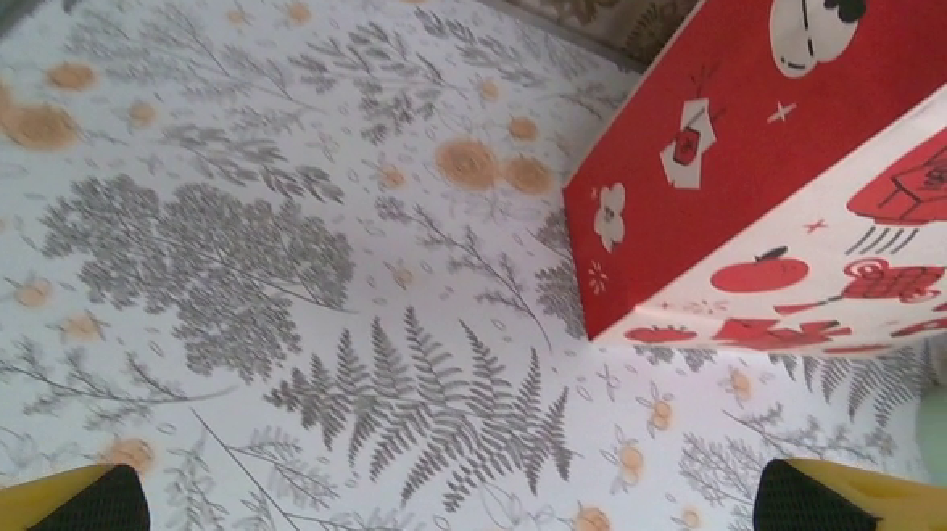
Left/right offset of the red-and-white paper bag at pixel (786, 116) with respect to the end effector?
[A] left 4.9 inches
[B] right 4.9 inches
B
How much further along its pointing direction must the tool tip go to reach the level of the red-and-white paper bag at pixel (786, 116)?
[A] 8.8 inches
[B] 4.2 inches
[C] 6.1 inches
C
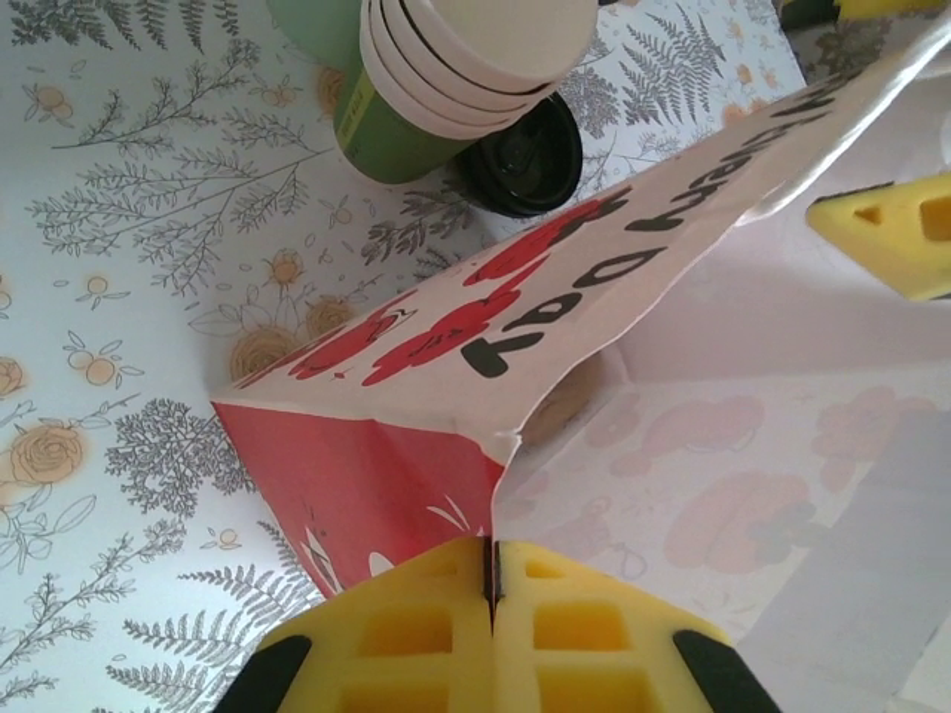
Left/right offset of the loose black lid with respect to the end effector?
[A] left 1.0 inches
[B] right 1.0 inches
B
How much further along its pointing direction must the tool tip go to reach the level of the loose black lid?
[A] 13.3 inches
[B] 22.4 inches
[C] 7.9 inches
A
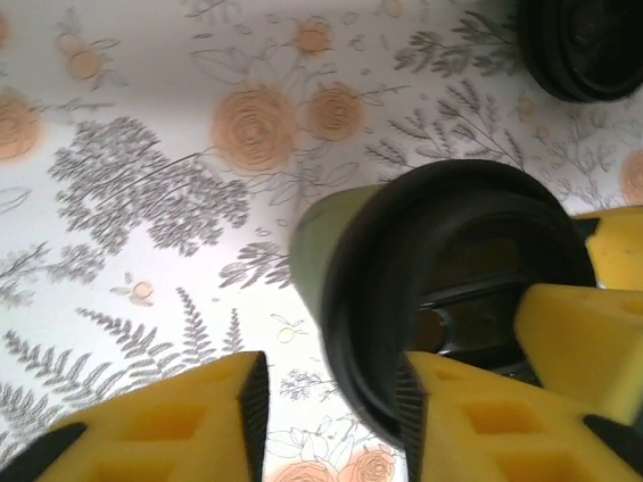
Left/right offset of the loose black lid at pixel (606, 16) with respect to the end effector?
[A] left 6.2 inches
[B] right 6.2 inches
B
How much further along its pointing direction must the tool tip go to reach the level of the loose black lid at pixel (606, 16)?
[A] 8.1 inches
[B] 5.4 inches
A
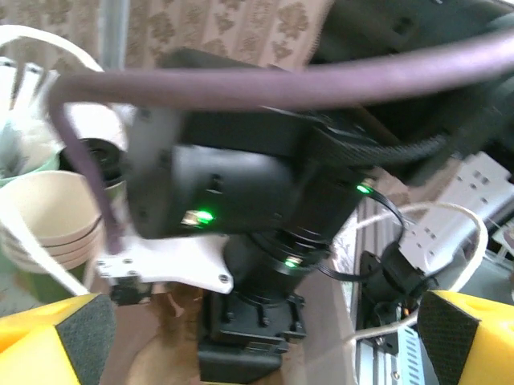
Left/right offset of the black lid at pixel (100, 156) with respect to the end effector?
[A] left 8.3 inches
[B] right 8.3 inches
A
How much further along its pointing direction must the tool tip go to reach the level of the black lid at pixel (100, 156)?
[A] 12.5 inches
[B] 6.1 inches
A
